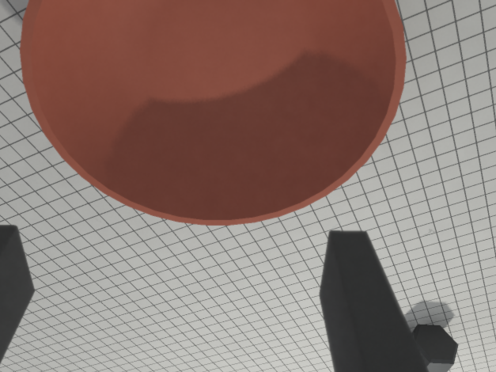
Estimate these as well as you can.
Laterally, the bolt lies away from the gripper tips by 12.7 centimetres right.
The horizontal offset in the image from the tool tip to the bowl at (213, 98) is 0.4 centimetres right.
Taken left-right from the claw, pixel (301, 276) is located 4.6 centimetres right.
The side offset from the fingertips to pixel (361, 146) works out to 5.4 centimetres right.
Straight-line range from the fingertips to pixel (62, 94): 9.0 centimetres.
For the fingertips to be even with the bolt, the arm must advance 11.6 centimetres.
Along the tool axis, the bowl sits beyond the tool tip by 9.9 centimetres.
